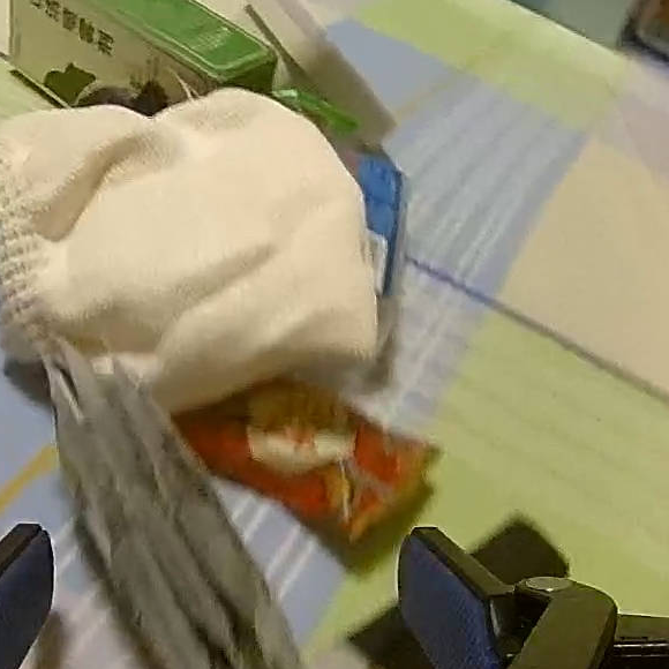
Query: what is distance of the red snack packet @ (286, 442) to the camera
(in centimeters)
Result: ~20.3 cm
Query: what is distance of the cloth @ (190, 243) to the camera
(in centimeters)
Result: ~19.6 cm
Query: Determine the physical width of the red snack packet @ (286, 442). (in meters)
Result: ~0.029 m
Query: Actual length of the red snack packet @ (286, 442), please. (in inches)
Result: ~2.0 in
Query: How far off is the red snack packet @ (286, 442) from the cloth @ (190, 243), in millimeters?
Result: ~52 mm
